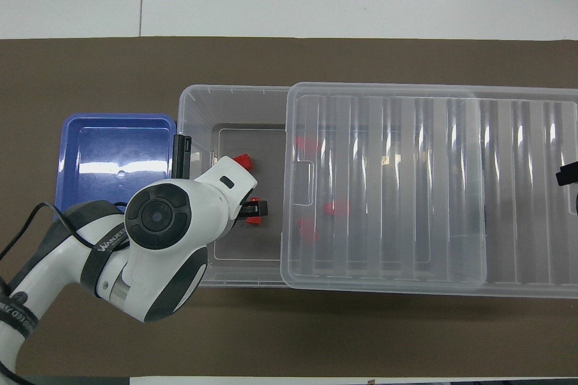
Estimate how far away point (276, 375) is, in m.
0.812
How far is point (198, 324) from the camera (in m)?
0.820
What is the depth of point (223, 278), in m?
0.839
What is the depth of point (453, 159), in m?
0.703
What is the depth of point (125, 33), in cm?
90.6
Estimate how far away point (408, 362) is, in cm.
81.2
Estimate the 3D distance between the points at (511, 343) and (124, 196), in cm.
93.6
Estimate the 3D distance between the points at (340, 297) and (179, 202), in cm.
55.3
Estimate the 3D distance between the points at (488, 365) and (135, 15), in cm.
117.0
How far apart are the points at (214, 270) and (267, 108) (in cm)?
40.0
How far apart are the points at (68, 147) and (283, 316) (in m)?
0.629
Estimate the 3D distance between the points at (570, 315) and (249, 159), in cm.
80.6
